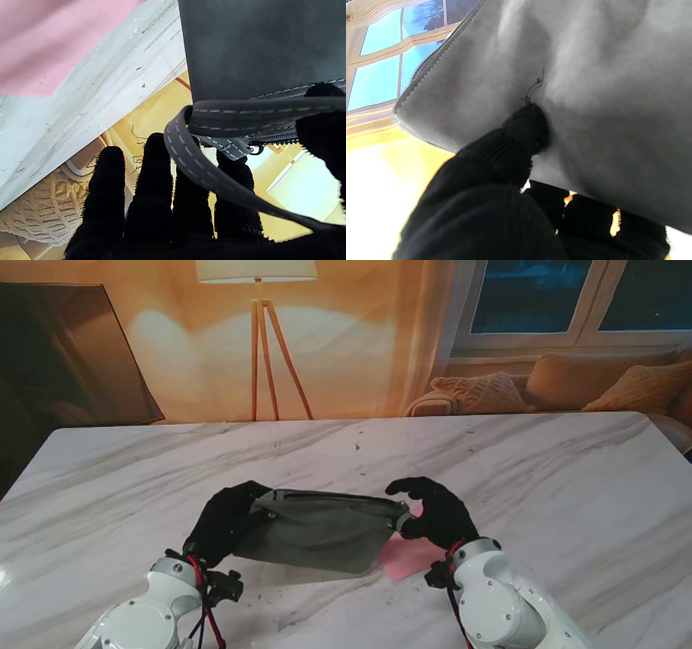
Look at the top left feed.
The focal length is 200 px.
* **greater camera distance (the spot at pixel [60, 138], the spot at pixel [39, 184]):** The spot at pixel [39, 184]
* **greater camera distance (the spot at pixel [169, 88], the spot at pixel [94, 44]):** The spot at pixel [169, 88]
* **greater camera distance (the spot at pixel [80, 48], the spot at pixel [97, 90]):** The spot at pixel [97, 90]
